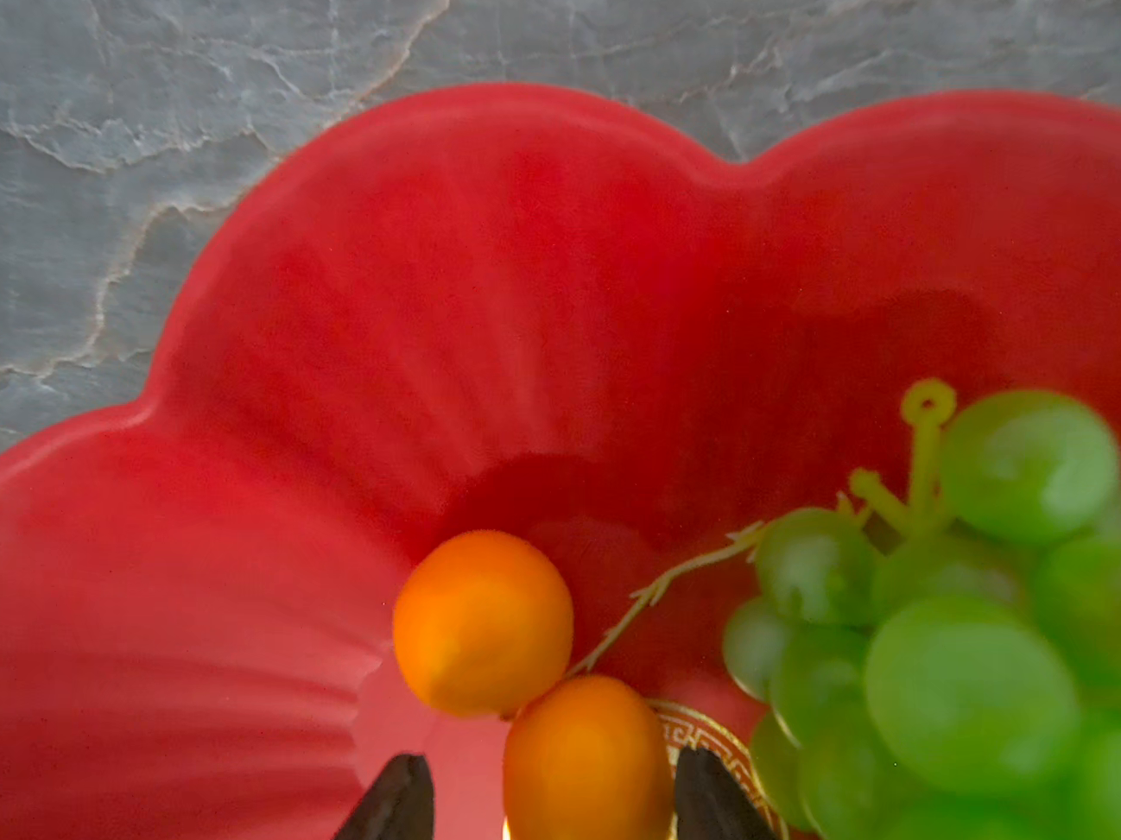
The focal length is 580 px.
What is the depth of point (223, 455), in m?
0.094
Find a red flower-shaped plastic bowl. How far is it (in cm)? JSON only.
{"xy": [278, 383], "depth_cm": 9.1}
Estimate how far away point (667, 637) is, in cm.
12.1
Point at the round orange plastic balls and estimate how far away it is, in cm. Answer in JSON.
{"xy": [484, 622], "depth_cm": 9.8}
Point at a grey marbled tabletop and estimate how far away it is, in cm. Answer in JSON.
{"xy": [9, 114], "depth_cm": 14.3}
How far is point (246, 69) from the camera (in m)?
0.137
